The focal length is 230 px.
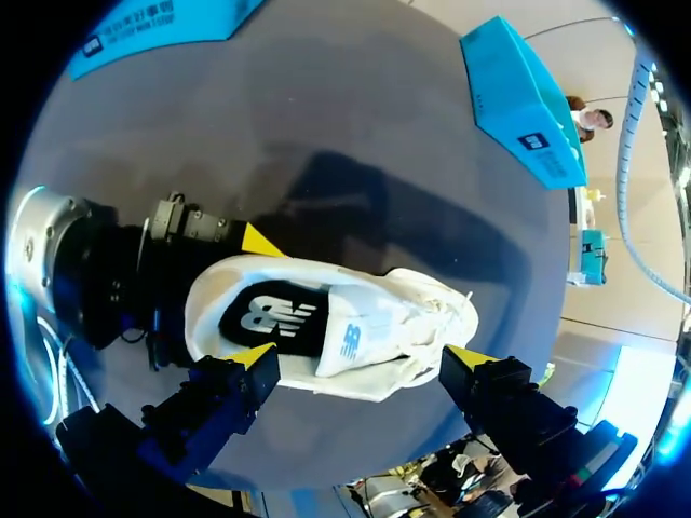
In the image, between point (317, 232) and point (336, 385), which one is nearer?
point (336, 385)

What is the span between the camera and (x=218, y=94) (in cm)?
15.2

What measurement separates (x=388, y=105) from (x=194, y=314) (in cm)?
29.4

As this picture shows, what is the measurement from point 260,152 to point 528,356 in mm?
733

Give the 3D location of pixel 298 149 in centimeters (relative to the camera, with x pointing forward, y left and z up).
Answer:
(19.8, 6.2, 11.5)

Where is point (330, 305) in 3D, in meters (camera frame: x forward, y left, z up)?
(0.133, 0.018, -0.024)

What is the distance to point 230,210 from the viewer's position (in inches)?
7.02

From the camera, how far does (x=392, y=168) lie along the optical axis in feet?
0.798

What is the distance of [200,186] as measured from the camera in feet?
0.534

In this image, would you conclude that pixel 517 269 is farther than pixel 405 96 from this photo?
Yes

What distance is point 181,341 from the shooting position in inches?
6.29

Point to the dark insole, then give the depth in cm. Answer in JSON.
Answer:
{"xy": [265, 315], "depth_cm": 16.1}

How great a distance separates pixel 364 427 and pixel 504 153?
535 millimetres

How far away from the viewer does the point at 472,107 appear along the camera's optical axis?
30.4cm

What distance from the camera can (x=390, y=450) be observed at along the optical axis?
11.19 inches

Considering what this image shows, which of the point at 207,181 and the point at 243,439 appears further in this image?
the point at 243,439

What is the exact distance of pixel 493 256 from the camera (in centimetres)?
33.8

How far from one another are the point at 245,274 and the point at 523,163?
55.5 centimetres
